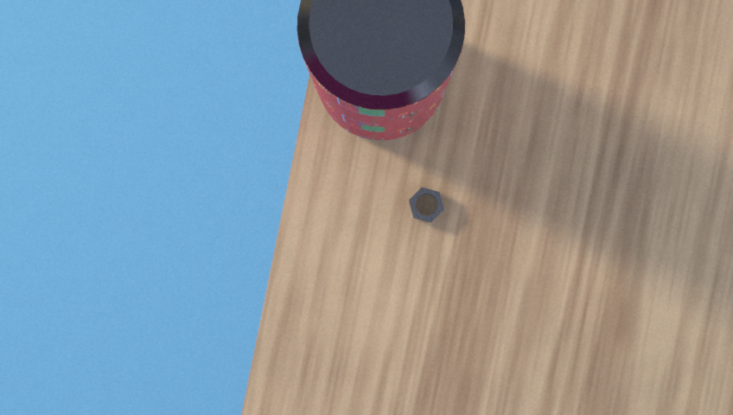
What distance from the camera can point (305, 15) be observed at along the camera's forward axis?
42.3cm

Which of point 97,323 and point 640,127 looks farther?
point 97,323

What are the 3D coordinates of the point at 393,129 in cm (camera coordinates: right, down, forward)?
(1.0, -2.9, 50.1)

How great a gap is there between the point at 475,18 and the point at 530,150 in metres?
0.059

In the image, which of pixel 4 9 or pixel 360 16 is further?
pixel 4 9

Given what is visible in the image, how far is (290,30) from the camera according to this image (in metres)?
1.270

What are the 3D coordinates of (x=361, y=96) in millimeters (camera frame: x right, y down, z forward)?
(-1, -35, 422)

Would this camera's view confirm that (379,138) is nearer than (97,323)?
Yes

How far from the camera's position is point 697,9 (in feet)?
1.819

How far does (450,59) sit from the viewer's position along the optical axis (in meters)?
0.423

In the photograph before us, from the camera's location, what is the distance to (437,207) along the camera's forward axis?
0.547m

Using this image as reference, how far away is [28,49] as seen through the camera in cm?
127.3

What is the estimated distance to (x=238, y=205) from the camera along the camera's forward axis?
1.266 m

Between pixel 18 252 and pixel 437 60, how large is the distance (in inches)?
36.22

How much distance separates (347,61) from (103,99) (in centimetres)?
88.5

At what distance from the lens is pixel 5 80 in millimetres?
1272

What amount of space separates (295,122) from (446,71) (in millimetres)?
850

